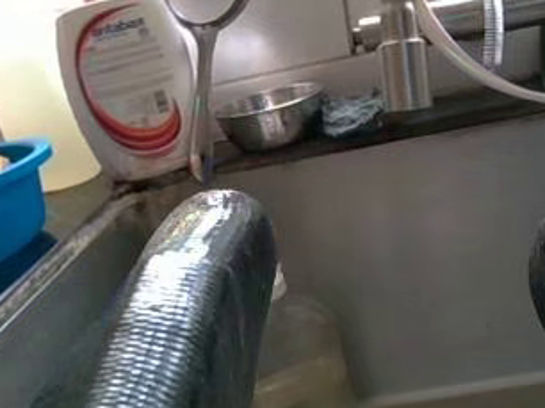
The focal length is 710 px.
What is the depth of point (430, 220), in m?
0.533
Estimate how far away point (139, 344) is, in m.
0.061
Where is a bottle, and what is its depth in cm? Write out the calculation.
Position in the image: (122, 50)
Endpoints: (59, 49), (189, 49)
Span in the image = 189 - 59 = 130 px
Actual span ≈ 9.1 cm
Depth = focal length · actual span / span in the image = 710 · 9.1 / 130 = 49.7 cm
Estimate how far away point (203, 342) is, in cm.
6.3
